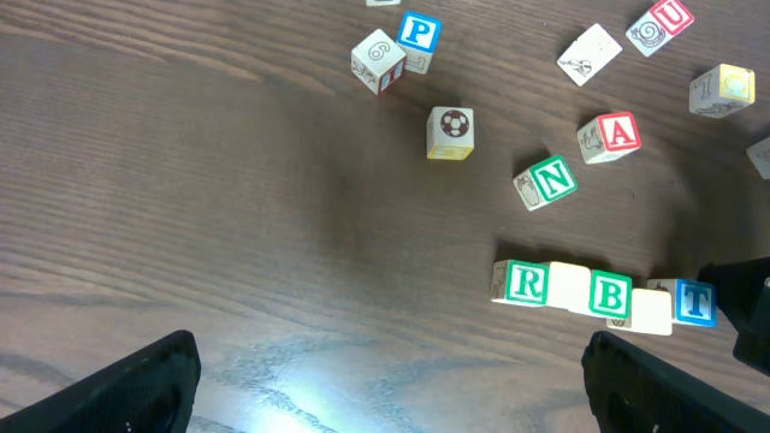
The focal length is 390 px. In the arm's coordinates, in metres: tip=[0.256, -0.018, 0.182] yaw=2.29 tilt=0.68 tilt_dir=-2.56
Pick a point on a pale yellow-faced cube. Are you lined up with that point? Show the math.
Pale yellow-faced cube: pixel (450, 120)
Spot straight below the gripper: (357, 319)
Error right in the picture: about 0.063 m
Error up in the picture: about 0.142 m
Picture right, in the arm's axes = (cos(yaw), sin(yaw)) = (cos(2.29), sin(2.29)) = (-0.659, 0.752)
Picture up, in the arm's axes = (-sin(yaw), cos(yaw)) = (-0.752, -0.659)
Move = error right * picture right + error up * picture up = 0.063 * (-0.659, 0.752) + 0.142 * (-0.752, -0.659) = (-0.148, -0.046) m
Goal = tip + move = (0.256, -0.018) + (-0.148, -0.046) = (0.108, -0.064) m
Distance to move = sqrt((-0.148)^2 + (-0.046)^2) = 0.155 m
Lined up (within 0.02 m)? 0.155 >= 0.02, so no
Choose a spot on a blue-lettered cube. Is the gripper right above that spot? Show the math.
Blue-lettered cube: pixel (421, 25)
Spot straight below the gripper: (357, 319)
Error right in the picture: about 0.043 m
Error up in the picture: about 0.218 m
Picture right, in the arm's axes = (cos(yaw), sin(yaw)) = (cos(2.29), sin(2.29)) = (-0.659, 0.752)
Picture up, in the arm's axes = (-sin(yaw), cos(yaw)) = (-0.752, -0.659)
Move = error right * picture right + error up * picture up = 0.043 * (-0.659, 0.752) + 0.218 * (-0.752, -0.659) = (-0.192, -0.111) m
Goal = tip + move = (0.256, -0.018) + (-0.192, -0.111) = (0.064, -0.129) m
Distance to move = sqrt((-0.192)^2 + (-0.111)^2) = 0.222 m
Lined up (within 0.02 m)? 0.222 >= 0.02, so no
